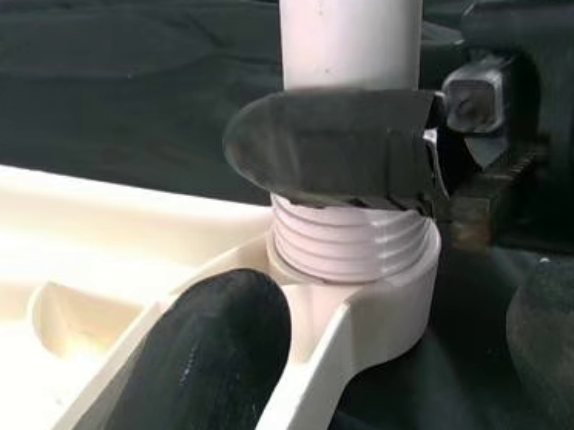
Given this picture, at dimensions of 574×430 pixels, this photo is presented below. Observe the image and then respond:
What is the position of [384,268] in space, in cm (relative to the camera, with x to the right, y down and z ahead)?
(3.1, 1.7, 19.8)

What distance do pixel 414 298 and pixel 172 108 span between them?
270 mm

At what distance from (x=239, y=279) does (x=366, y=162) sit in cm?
6.1

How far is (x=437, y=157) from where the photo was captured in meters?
0.130

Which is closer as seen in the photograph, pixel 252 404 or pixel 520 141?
pixel 252 404

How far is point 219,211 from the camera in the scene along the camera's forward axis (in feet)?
0.750

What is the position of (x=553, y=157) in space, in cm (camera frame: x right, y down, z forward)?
(5.3, -1.1, 12.2)

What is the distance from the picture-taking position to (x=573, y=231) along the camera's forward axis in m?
0.128

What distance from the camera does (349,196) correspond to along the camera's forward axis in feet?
0.507

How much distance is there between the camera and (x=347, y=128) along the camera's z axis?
0.145 m

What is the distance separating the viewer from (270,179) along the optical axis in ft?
0.565

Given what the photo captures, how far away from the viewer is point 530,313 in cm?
8.5

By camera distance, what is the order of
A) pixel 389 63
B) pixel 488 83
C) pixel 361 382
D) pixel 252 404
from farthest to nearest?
pixel 361 382
pixel 389 63
pixel 488 83
pixel 252 404

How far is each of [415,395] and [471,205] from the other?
4.86 inches

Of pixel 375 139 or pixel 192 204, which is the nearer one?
pixel 375 139

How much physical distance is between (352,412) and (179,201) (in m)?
0.099

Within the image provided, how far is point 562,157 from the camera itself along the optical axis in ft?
0.395

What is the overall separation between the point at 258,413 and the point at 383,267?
0.396 ft

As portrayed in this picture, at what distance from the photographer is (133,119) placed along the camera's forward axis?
42.1cm

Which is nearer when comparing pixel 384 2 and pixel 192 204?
pixel 384 2

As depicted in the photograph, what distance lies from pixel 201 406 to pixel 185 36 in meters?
0.512

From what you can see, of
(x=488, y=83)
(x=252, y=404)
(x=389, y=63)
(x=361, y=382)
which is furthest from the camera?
(x=361, y=382)

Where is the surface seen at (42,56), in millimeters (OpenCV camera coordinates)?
(-185, -120, 506)
